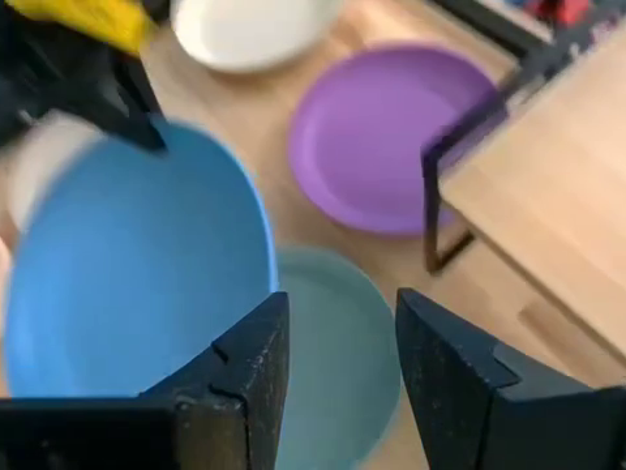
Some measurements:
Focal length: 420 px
the surface at [431, 333] z distance from camera ... 0.08 meters.
the surface at [330, 223] distance from lens ... 0.39 meters.
far object the surface at [502, 145] vs the surface at [523, 287] ... The surface at [523, 287].
sensor-to-surface at [335, 22] distance ... 0.47 meters.
